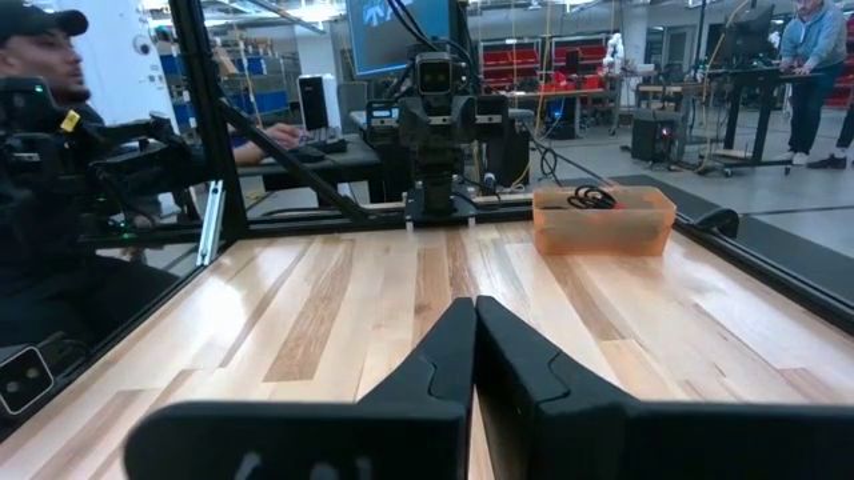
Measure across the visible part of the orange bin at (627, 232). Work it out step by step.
Physical size ≈ 17.9 cm
Opposite edges: (534, 221), (673, 221)
Size in the image = 673 - 534 = 139 px
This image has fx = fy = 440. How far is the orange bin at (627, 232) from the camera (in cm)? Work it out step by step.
Depth = focal length · physical size / size in the image = 440 · 17.9 / 139 = 56.7 cm
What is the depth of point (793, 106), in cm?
380.2
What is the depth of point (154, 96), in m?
3.021
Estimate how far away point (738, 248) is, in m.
0.568
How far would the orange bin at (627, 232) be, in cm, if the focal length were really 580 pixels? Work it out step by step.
Depth = focal length · physical size / size in the image = 580 · 17.9 / 139 = 74.7 cm
